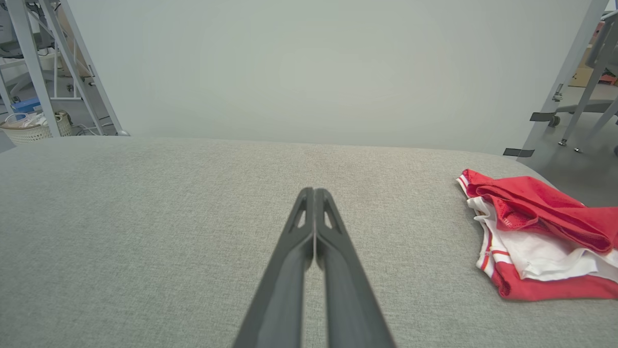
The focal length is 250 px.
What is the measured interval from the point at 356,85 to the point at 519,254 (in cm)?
47.3

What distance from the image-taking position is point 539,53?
0.488 m

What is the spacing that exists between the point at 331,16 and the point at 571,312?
1.932 feet

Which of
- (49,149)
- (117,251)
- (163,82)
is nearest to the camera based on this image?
(117,251)

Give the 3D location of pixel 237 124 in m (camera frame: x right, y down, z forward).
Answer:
(-0.214, -0.146, 0.735)

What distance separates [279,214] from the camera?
0.308 metres

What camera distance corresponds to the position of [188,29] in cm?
60.5

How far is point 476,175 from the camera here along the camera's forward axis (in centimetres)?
35.3

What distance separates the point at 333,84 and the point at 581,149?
5.101ft

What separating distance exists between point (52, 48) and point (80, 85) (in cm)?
147.5

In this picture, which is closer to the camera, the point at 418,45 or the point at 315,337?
the point at 315,337

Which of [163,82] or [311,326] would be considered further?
[163,82]

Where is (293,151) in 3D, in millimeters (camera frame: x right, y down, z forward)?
(-28, -39, 457)

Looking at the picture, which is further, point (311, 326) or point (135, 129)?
point (135, 129)

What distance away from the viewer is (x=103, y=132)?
1410 millimetres

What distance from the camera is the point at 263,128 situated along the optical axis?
0.725 metres

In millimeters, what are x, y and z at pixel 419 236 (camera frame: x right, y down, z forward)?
(123, 70, 282)

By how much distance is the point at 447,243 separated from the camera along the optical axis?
27.5 centimetres

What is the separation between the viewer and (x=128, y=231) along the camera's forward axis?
28.4 centimetres

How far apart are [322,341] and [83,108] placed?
7.981 ft

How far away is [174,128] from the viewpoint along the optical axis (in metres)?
0.791

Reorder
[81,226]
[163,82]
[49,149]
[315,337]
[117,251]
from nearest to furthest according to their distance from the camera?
[315,337]
[117,251]
[81,226]
[49,149]
[163,82]

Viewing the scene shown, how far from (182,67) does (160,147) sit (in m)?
0.314
